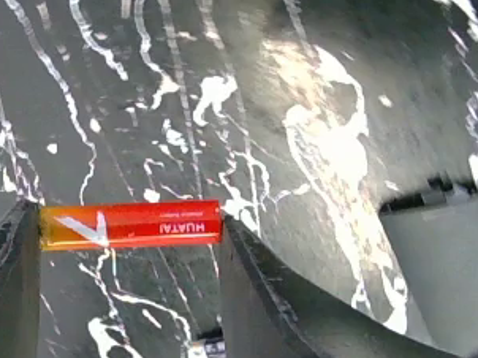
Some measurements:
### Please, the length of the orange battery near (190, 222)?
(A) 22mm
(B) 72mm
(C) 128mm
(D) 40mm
D

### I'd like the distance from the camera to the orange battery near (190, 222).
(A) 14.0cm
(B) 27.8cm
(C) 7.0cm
A

